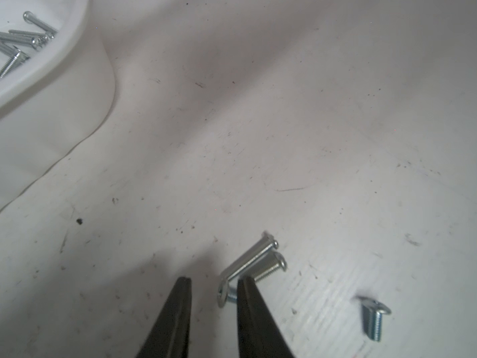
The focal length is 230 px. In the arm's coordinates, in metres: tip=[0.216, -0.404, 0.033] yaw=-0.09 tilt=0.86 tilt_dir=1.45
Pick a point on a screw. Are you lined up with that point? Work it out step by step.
Screw: at (376, 308)
Going straight down, the gripper lands at: (213, 278)
Gap right in the picture ≈ 0.080 m
Gap up in the picture ≈ -0.013 m
Picture right, in the arm's axes = (cos(yaw), sin(yaw)) = (cos(-0.09), sin(-0.09)) = (0.996, -0.090)
Picture up, in the arm's axes = (-sin(yaw), cos(yaw)) = (0.090, 0.996)
Move = gap right × picture right + gap up × picture up = 0.080 × (0.996, -0.090) + (-0.013) × (0.090, 0.996) = (0.079, -0.020) m
Target = tip + move = (0.216, -0.404) + (0.079, -0.020) = (0.295, -0.424) m
Length of the move = √(0.079² + (-0.020)²) = 0.081 m
Lined up (within 0.02 m)? 0.081 ≥ 0.02, so no
